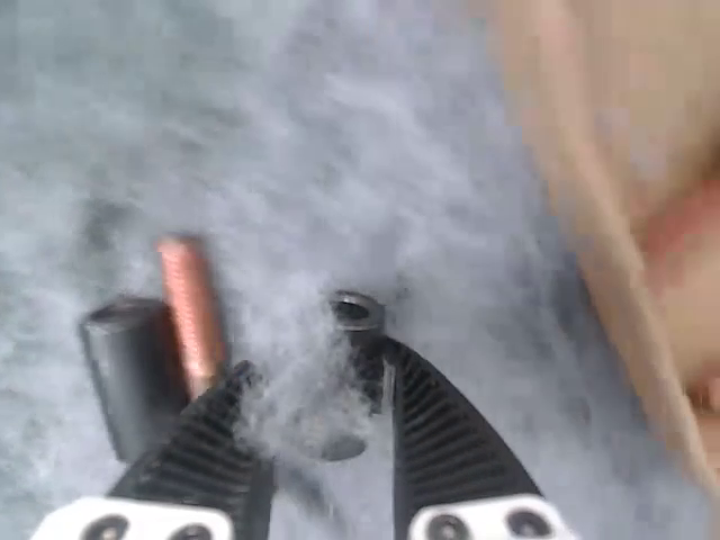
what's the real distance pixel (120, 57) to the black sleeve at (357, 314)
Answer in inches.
Around 3.0 in.
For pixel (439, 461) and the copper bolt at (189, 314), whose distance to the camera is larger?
I'd go with the copper bolt at (189, 314).
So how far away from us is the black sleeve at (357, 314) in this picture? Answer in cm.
About 11.8 cm from the camera.
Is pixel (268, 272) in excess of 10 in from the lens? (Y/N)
N
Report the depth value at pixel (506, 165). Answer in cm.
Roughly 11.6 cm.
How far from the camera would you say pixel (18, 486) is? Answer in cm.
That's 13.7 cm.
